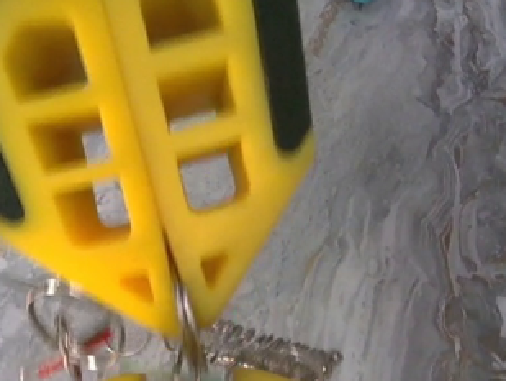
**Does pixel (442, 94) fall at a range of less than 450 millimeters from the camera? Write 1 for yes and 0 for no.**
1

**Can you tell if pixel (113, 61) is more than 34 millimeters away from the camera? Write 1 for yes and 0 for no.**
1

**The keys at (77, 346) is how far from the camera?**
around 250 millimeters

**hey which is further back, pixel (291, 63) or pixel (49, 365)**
pixel (49, 365)

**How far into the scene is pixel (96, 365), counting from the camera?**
around 250 millimeters

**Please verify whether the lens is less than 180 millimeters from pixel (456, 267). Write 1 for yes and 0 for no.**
0

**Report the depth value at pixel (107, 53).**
around 70 millimeters

